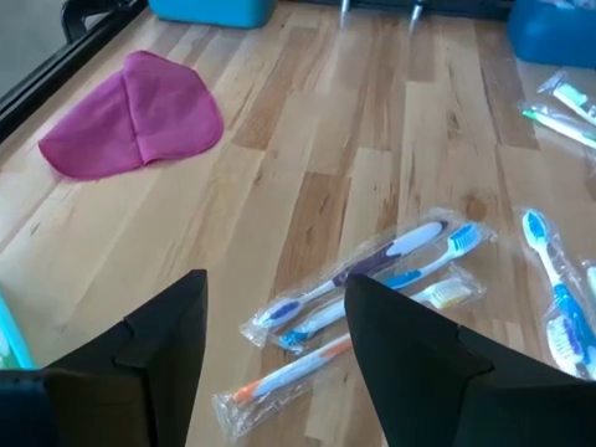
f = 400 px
(1) which way should the gripper go, right or left, to give the blue-and-white toothbrush at (570, 328) more room?
Solution: Left.
(2) In the camera frame, which vertical direction should the end effector take to move away from the blue-and-white toothbrush at (570, 328): up or down?
Solution: Up.
